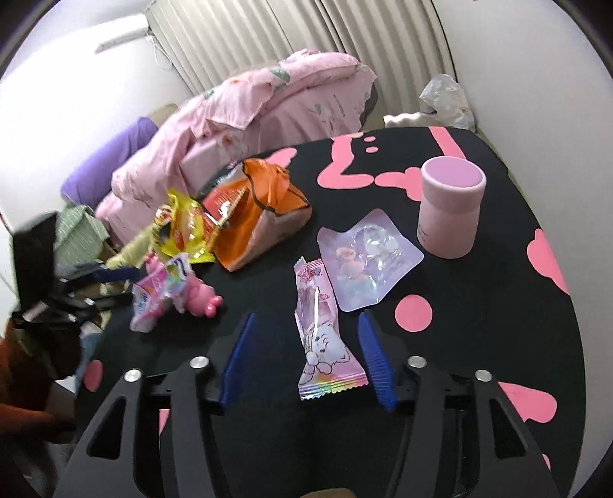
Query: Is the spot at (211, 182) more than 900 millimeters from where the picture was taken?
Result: No
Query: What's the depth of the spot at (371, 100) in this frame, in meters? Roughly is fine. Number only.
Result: 1.11
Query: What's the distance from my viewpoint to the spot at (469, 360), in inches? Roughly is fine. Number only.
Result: 4
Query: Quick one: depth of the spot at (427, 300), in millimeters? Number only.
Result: 150
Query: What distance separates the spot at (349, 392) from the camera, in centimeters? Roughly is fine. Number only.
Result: 13
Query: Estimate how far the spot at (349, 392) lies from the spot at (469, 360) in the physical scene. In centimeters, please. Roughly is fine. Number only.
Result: 8
